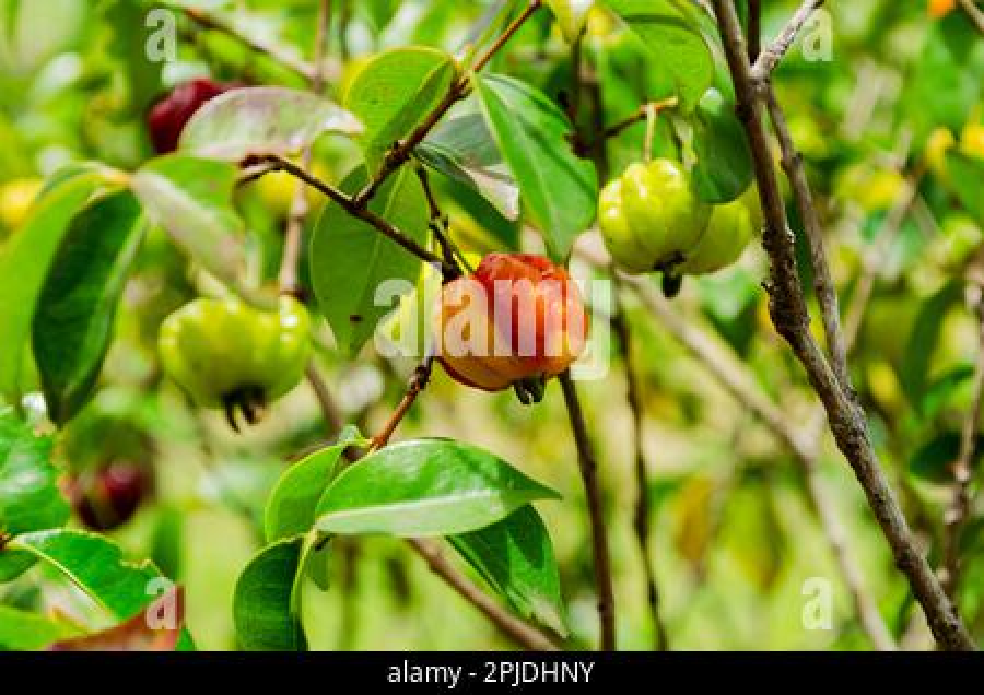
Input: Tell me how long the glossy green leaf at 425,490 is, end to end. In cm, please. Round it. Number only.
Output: 3
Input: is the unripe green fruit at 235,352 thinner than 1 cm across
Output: no
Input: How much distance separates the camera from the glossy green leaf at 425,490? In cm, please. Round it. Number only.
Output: 34
